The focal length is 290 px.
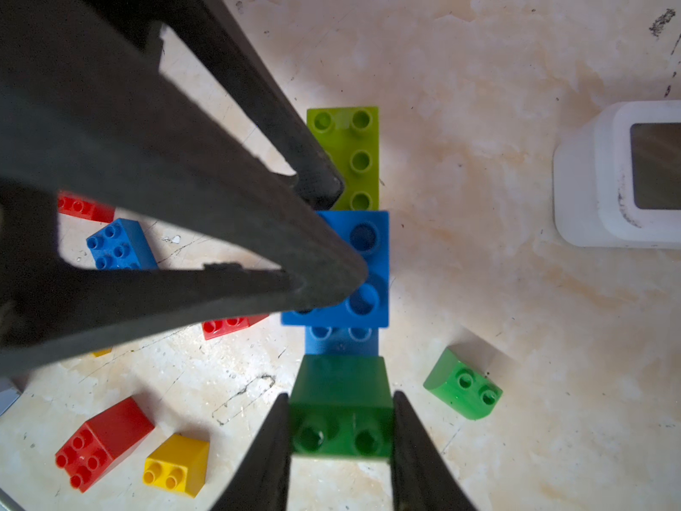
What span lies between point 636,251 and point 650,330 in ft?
0.166

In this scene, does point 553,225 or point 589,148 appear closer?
point 589,148

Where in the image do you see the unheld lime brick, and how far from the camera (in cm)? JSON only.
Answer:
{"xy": [356, 150], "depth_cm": 11.6}

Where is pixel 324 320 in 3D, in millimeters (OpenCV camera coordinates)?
(-5, 18, 86)

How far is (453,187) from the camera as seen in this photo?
21.3cm

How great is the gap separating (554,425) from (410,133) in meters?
0.217

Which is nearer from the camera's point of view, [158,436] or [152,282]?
[152,282]

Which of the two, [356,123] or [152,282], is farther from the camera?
[356,123]

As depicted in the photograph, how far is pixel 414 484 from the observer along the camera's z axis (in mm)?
69

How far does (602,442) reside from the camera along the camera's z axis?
20.1 centimetres

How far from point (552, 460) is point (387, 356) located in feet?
0.418

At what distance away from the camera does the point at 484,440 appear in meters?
0.206

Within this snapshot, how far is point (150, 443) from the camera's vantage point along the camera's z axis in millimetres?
224

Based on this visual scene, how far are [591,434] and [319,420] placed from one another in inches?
8.77

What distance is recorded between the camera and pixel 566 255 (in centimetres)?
20.6

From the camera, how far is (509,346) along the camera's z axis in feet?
0.679

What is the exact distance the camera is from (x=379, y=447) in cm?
8.4

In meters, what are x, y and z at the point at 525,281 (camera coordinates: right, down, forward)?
(0.131, 0.017, 0.208)

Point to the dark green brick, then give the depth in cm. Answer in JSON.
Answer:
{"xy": [340, 380], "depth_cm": 9.7}
